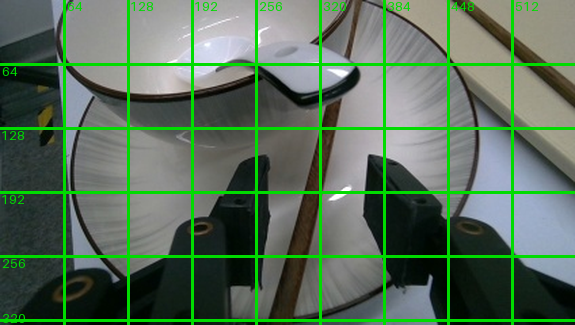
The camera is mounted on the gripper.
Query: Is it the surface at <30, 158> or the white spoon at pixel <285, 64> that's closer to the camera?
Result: The white spoon at pixel <285, 64>
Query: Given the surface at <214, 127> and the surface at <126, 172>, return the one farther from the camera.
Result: The surface at <126, 172>
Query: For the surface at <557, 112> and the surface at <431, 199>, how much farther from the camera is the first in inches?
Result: 3.1 inches
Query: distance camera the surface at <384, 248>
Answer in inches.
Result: 3.5 inches
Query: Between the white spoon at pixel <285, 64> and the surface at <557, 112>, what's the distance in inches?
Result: 6.4 inches
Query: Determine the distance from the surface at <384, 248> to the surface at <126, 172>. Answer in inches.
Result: 4.9 inches
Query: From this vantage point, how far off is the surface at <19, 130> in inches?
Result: 43.0 inches
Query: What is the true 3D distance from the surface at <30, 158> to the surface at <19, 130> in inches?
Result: 6.3 inches
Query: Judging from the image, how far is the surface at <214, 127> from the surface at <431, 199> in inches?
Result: 2.8 inches
